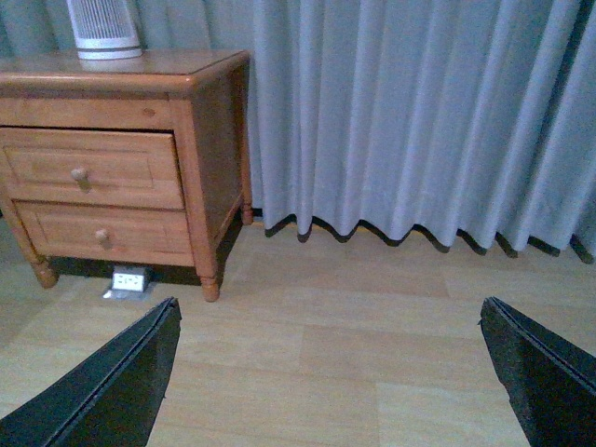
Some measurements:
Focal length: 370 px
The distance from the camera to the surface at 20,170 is 0.700 m.
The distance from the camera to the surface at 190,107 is 0.627 m.
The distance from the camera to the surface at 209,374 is 0.713 m.
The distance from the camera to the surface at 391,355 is 0.759 m.
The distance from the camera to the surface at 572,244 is 1.105 m.
